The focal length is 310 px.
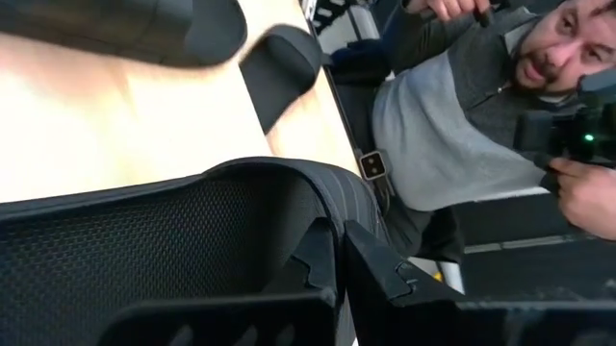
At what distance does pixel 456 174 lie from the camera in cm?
87.1

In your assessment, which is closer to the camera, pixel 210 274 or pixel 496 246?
pixel 210 274

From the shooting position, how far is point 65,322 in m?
0.116

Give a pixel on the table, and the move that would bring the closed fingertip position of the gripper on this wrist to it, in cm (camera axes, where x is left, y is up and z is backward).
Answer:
[125,115], offset (12.3, 5.6, -8.0)

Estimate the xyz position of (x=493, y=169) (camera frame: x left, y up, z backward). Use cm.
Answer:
(-48.8, 1.8, -82.7)

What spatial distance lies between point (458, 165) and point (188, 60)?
802 mm

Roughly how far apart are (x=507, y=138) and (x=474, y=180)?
0.154 m

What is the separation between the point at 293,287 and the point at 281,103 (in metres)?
0.430

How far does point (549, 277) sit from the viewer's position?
1779 millimetres

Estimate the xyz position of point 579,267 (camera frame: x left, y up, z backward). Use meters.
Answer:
(-1.501, -0.510, -1.719)

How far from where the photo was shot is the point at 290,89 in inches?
19.25

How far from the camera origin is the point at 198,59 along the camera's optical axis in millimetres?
225

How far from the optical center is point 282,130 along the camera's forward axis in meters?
0.472

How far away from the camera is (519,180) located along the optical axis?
83.4 centimetres

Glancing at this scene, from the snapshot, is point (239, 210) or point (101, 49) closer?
point (239, 210)

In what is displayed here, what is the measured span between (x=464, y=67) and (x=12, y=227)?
0.912 meters

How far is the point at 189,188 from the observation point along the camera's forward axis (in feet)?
0.420
